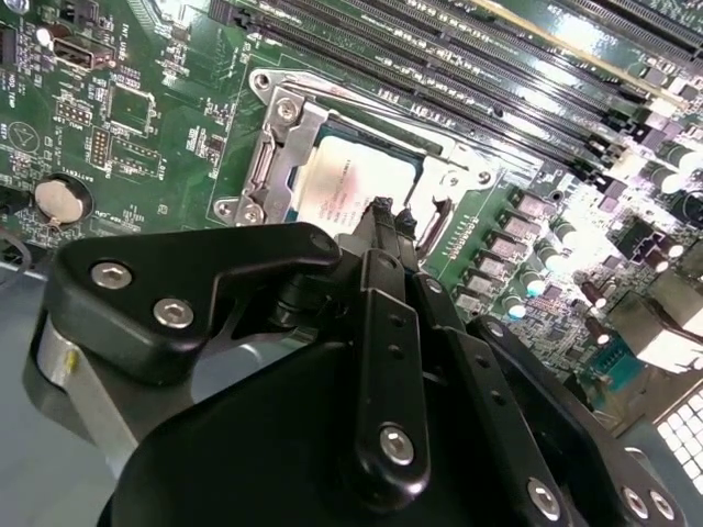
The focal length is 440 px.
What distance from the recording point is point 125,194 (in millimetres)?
186

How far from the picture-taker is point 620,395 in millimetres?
212

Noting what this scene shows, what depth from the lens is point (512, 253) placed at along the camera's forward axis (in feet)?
0.61

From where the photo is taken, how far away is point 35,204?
19.0 centimetres

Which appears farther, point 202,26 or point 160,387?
point 202,26

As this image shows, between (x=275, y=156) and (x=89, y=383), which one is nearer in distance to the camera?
(x=89, y=383)

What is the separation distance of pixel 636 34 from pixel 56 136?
219mm

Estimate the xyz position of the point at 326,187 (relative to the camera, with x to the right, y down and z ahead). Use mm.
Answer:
(-9, -29, 172)

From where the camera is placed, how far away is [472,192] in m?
0.18

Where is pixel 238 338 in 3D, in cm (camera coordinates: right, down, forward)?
(-2.5, 1.8, 9.9)

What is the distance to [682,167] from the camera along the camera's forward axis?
0.533ft

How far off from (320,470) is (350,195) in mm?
125

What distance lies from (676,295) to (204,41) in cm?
21.4

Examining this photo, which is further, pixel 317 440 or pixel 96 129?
pixel 96 129

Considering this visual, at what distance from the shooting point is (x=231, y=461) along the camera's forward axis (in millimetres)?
57

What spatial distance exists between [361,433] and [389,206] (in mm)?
110

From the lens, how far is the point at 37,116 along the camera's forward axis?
0.560 feet

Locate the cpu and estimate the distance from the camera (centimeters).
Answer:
(349,181), 17.0 centimeters
